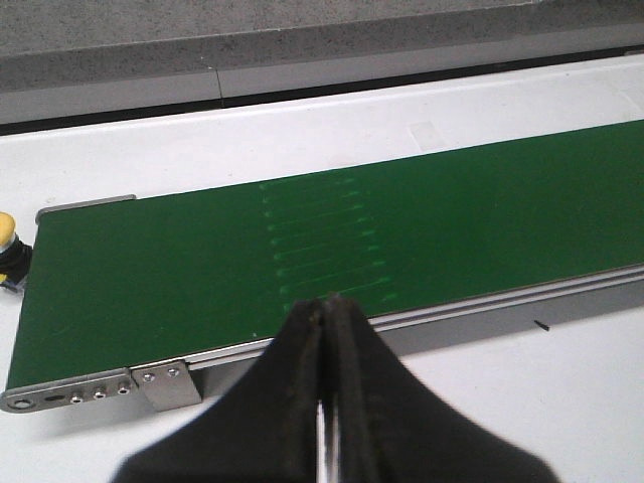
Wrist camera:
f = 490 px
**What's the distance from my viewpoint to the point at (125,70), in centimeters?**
53.9 cm.

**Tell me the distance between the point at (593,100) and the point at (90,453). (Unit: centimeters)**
Roughly 63.5 cm.

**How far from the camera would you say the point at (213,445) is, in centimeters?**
Somewhere near 6.2 cm.

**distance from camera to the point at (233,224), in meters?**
Its depth is about 0.395 m.

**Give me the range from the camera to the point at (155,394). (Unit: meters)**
Approximately 0.344 m.

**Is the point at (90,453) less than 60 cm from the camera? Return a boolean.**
True

